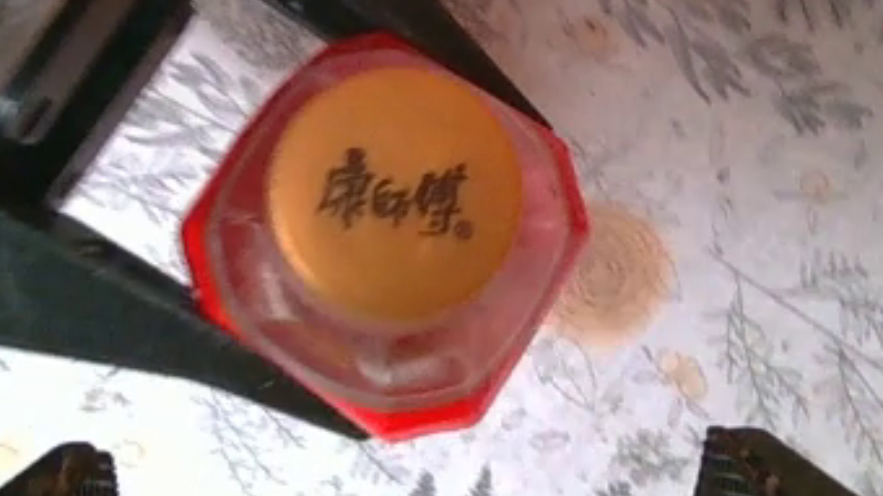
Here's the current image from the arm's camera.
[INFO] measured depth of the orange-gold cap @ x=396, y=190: 11 cm
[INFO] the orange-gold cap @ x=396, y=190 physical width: 3 cm
